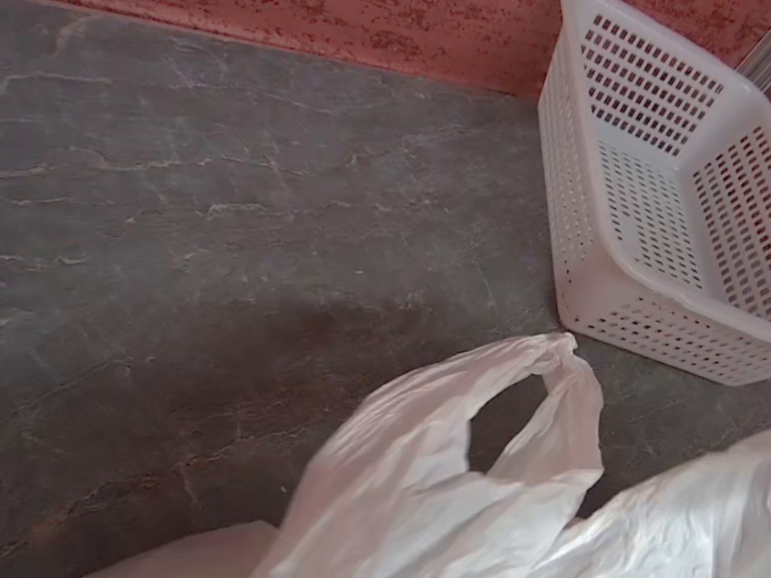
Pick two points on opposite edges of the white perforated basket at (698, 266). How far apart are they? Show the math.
True size ~ 33.6 cm
Opposite edges: (683, 39), (723, 382)
Size in the image = sqrt((723 - 683)**2 + (382 - 39)**2) = 345 px
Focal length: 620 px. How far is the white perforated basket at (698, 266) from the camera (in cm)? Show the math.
Distance from the camera = focal length * true size / size in the image = 620 * 33.6 / 345 = 60.4 cm
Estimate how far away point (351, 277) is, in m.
0.425
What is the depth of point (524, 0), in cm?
57.6
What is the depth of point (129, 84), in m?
0.419
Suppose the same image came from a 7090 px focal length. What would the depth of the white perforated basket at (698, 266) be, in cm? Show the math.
Distance from the camera = focal length * true size / size in the image = 7090 * 33.6 / 345 = 690.5 cm
